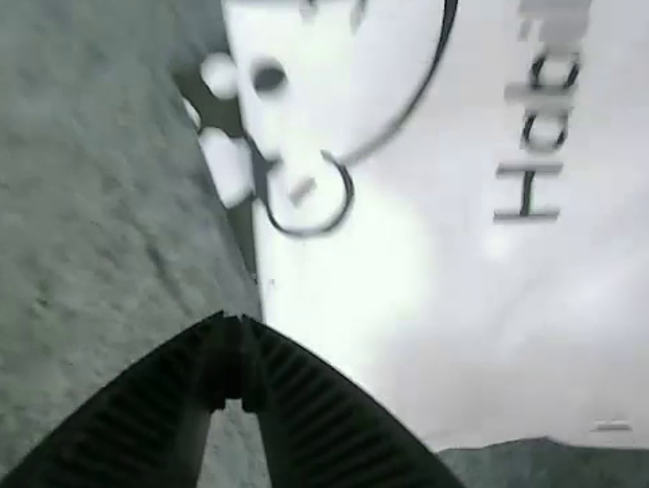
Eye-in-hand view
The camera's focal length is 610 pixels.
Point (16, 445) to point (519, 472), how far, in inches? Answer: around 7.9 in
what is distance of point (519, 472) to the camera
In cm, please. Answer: around 24.7 cm
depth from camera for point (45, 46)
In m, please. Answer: around 0.204 m
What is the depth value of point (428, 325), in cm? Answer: around 20.8 cm
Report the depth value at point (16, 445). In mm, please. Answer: around 242 mm
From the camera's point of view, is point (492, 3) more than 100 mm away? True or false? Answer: true
